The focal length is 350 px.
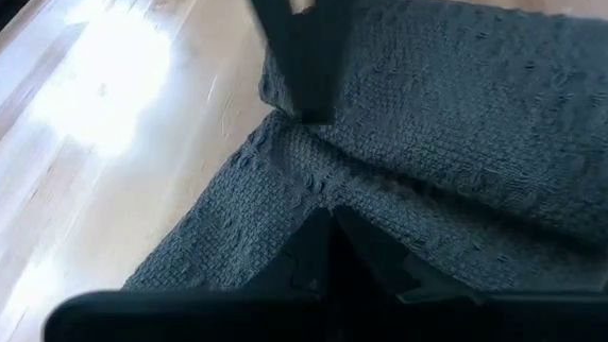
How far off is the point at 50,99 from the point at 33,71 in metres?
0.04

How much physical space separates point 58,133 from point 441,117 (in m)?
0.17

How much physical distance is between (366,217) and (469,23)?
71 mm

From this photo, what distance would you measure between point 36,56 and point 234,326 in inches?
9.54

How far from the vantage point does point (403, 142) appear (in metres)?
0.10

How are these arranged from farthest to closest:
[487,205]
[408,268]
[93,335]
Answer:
[487,205], [408,268], [93,335]

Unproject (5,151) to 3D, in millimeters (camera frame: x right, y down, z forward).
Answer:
(-143, -9, 164)

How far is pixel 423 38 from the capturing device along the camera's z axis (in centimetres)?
11.1

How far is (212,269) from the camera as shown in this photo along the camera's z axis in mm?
102

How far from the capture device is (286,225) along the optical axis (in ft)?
0.34

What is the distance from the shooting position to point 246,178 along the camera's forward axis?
4.40 inches

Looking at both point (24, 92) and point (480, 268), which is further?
point (24, 92)

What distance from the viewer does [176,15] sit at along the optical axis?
0.599ft

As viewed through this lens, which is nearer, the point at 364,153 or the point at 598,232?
the point at 598,232

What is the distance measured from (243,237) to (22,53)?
20.9cm

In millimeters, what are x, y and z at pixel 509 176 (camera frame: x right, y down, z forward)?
(50, 1, 83)

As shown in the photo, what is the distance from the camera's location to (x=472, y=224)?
0.09 m

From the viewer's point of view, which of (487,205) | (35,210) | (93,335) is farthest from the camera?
(35,210)

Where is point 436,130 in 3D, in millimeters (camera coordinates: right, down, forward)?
(36, -11, 94)

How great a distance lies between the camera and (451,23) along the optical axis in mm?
110

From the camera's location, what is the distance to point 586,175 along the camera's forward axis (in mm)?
77

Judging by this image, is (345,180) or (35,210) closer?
(345,180)

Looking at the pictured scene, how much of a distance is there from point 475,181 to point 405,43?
0.05 metres
